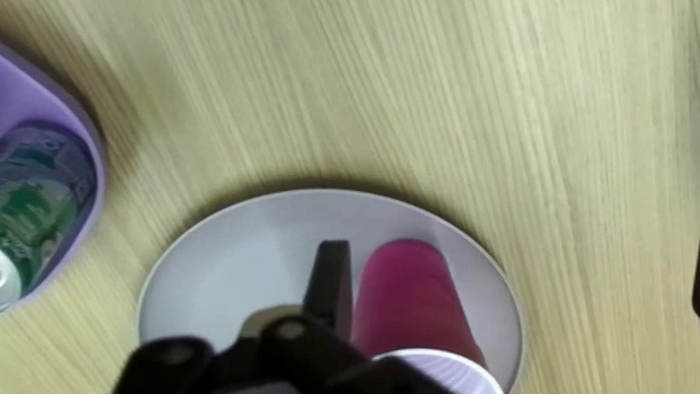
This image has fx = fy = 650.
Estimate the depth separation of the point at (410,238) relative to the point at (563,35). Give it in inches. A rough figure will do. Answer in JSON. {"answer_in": 3}
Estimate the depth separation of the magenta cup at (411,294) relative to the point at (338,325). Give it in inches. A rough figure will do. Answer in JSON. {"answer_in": 8}
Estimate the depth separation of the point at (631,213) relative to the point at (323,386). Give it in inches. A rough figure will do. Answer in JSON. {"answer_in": 11}
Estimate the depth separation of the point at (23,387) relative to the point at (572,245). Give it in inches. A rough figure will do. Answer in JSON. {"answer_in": 4}
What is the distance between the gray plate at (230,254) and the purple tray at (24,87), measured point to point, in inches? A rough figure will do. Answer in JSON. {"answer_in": 6}
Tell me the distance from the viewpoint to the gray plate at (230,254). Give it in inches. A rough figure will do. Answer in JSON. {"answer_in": 17}
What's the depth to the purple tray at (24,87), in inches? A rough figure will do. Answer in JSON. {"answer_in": 15}
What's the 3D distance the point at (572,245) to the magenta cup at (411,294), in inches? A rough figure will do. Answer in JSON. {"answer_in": 5}
